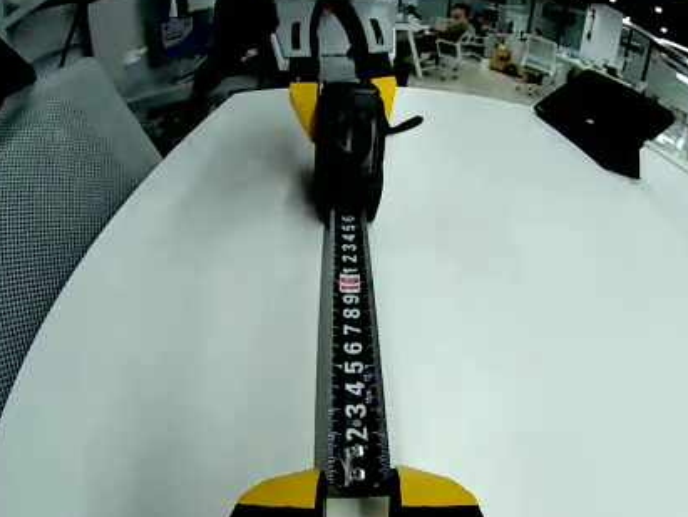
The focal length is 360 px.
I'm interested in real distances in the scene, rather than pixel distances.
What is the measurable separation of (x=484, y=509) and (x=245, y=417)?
10.8 cm

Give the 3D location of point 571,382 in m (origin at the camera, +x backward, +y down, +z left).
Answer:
(-0.148, 0.061, -0.118)

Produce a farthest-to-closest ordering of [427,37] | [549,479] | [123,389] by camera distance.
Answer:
[427,37]
[123,389]
[549,479]

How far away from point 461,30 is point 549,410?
438.6 centimetres

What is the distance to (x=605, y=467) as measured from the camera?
110 millimetres

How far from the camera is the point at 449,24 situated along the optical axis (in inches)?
131.84

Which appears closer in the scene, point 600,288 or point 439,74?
point 600,288

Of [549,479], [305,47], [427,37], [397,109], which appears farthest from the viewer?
[427,37]

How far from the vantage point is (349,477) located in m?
0.106

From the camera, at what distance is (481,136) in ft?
1.296

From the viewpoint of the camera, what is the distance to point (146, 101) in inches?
39.21

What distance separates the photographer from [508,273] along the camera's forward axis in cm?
20.8

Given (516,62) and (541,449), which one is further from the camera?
(516,62)

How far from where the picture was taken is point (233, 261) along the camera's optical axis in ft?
0.704

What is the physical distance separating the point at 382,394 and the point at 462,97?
553 millimetres

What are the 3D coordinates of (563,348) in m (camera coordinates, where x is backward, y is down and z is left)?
(-0.164, 0.047, -0.121)

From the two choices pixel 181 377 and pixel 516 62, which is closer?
pixel 181 377

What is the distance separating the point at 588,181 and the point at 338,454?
0.392m

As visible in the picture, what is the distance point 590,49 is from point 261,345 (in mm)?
5890

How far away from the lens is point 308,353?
6.44 inches

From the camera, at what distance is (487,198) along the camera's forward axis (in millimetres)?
278

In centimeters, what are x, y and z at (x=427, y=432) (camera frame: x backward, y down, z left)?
(-13.3, 7.3, -3.5)

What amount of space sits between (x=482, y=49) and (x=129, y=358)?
5249 mm
